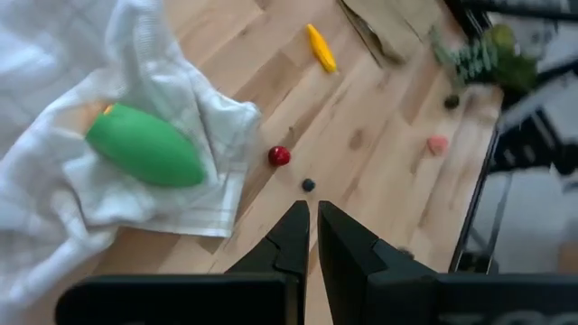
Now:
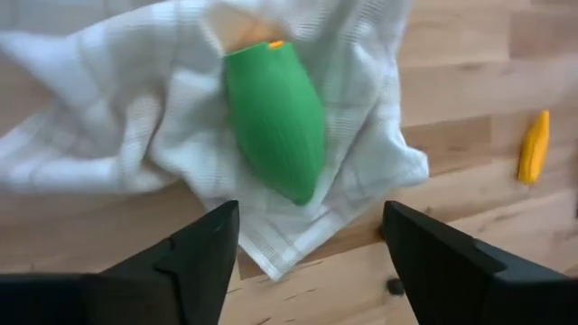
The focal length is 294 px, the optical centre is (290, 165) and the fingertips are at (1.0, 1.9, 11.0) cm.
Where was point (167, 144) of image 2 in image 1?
[94, 209]
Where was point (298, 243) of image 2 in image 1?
[224, 206]
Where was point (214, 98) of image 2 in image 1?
[99, 163]
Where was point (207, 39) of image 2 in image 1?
[66, 135]
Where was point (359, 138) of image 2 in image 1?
[204, 121]
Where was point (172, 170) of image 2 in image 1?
[109, 221]
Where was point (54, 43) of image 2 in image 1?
out of view
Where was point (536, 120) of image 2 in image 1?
[309, 32]
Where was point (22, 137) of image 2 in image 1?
out of view
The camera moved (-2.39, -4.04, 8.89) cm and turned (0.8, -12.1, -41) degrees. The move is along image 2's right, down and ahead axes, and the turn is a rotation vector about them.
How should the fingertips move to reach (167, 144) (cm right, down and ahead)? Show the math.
Match in image 1: (94, 209)
Lens distortion: small
Corrected for the turn = (94, 209) rotated by (-0.8, 12.1, 41) degrees = (185, 103)
Parallax in y = 103 - 144 = -41 px
Pixels from centre = 103 - 165 = -62 px
Depth = (focal length * move down - pixels from centre * move ahead) / parallax = (294 * (-4.04) - (-62) * 8.89) / (-41) = (-1187.76 - (-551.18)) / (-41) = -636.58 / (-41) = 15.5 cm
Right of the camera = (x - centre x) * depth / focal length = (167 - 290) * 15.5 / 294 = -6.5 cm
Down from the camera = (y - centre y) * depth / focal length = (144 - 165) * 15.5 / 294 = -1.1 cm
Offset = (right, down, depth) - fingertips = (-6.5, -1.1, 15.5) - (1.0, 1.9, 11.0) = (-7.5, -3.0, 4.5) cm
Between the fingers? no
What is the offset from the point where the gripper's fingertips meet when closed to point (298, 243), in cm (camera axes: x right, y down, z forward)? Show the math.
Match in image 1: (224, 206)
Lens distortion: small
Corrected for the turn = (224, 206) rotated by (-0.8, 12.1, 41) degrees = (270, 178)
Parallax in y = 178 - 243 = -65 px
Pixels from centre = 178 - 165 = 13 px
Depth = (focal length * move down - pixels from centre * move ahead) / parallax = (294 * (-4.04) - 13 * 8.89) / (-65) = (-1187.76 - 115.57) / (-65) = -1303.33 / (-65) = 20.1 cm
Right of the camera = (x - centre x) * depth / focal length = (298 - 290) * 20.1 / 294 = 0.5 cm
Down from the camera = (y - centre y) * depth / focal length = (243 - 165) * 20.1 / 294 = 5.3 cm
Offset = (right, down, depth) - fingertips = (0.5, 5.3, 20.1) - (1.0, 1.9, 11.0) = (-0.5, 3.4, 9.1) cm
Between the fingers? no
